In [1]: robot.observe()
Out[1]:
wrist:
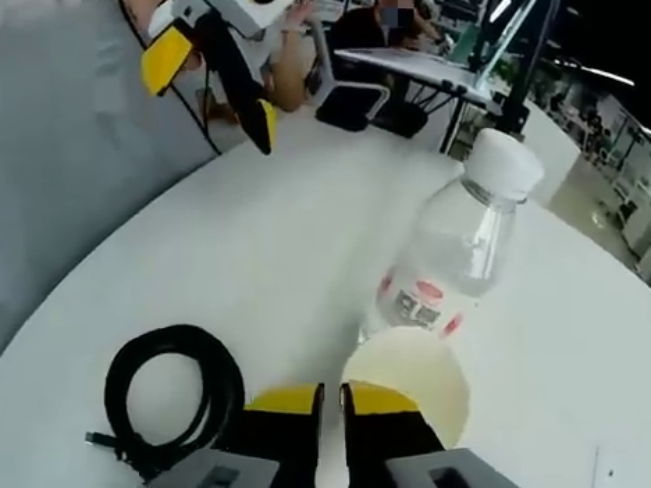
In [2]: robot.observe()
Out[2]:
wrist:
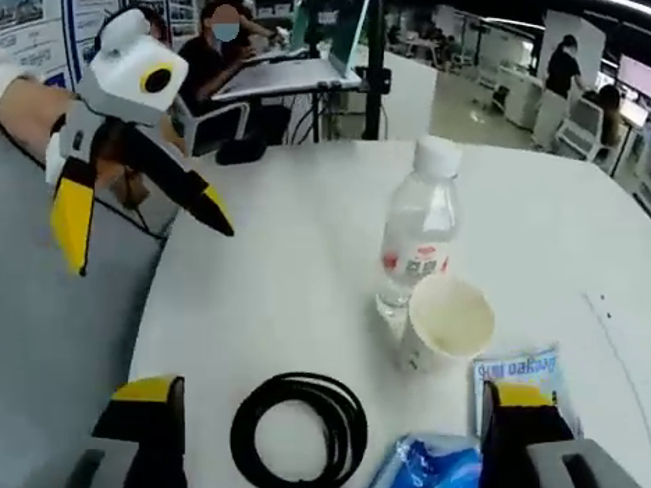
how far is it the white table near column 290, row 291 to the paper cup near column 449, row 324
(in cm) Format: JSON {"estimate_cm": 17.2}
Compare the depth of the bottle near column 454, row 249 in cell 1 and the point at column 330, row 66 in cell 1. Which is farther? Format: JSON {"estimate": "point at column 330, row 66 in cell 1"}
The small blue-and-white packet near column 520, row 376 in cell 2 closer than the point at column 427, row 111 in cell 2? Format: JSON {"estimate": true}
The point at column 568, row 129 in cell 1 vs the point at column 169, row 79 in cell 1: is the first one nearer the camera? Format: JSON {"estimate": false}
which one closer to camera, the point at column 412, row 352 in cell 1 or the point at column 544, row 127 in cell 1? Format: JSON {"estimate": "point at column 412, row 352 in cell 1"}
